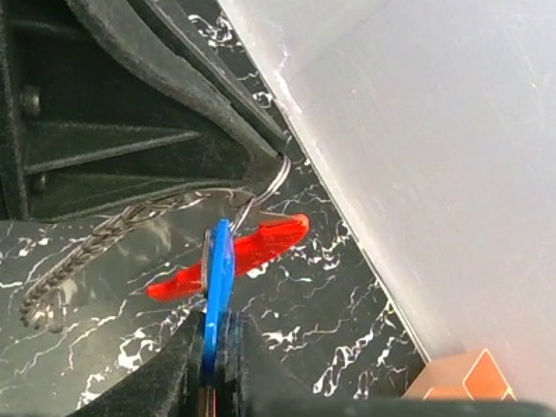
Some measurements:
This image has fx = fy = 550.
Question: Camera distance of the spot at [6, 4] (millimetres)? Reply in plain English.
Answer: The spot at [6, 4] appears at a camera distance of 102mm.

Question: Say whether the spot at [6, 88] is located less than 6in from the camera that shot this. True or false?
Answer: True.

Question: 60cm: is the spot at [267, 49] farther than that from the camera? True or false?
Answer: True.

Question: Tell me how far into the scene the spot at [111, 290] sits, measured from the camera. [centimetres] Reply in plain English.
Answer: The spot at [111, 290] is at a depth of 51.4cm.

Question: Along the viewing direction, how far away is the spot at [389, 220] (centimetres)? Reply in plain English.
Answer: The spot at [389, 220] has a depth from the camera of 76.8cm.

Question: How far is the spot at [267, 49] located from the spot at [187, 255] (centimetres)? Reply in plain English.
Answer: The direct distance between the spot at [267, 49] and the spot at [187, 255] works out to 35.0cm.

